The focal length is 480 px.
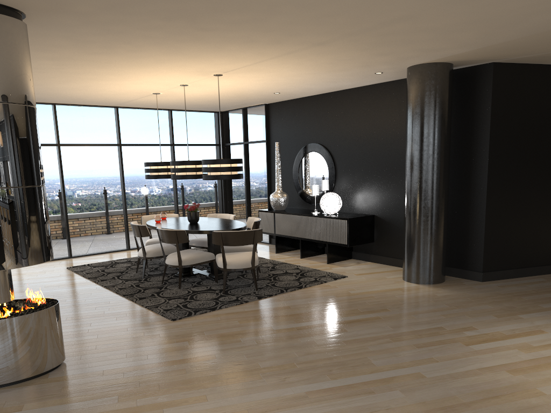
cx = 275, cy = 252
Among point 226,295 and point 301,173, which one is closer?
point 226,295

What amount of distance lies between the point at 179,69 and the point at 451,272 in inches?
174

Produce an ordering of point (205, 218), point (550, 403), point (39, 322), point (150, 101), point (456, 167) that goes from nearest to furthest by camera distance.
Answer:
point (550, 403)
point (39, 322)
point (456, 167)
point (205, 218)
point (150, 101)

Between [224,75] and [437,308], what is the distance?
3876 mm

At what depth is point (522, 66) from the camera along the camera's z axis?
5.86m

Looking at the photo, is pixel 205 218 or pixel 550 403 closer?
pixel 550 403

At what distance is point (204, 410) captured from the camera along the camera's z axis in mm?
3158

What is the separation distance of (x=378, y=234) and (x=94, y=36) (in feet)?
16.0

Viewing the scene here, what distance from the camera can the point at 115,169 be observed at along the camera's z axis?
29.7 feet

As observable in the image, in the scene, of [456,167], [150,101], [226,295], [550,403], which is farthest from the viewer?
[150,101]

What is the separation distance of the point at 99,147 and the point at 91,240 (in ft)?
5.71

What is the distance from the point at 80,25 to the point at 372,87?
457cm

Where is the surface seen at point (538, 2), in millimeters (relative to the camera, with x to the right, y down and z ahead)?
(1974, -1876, 3568)

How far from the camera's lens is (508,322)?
4.66 meters

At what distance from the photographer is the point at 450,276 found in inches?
258

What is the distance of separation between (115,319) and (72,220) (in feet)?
14.1

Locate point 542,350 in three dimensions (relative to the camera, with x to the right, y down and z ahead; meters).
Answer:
(2.24, 0.82, 3.98)

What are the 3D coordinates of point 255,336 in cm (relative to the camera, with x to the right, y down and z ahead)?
(-19, 80, 448)

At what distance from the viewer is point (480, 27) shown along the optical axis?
13.8ft

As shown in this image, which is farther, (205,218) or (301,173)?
(301,173)

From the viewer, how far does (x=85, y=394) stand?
3.43 m

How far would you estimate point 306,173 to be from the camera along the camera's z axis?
8.50 m

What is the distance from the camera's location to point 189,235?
10211 mm
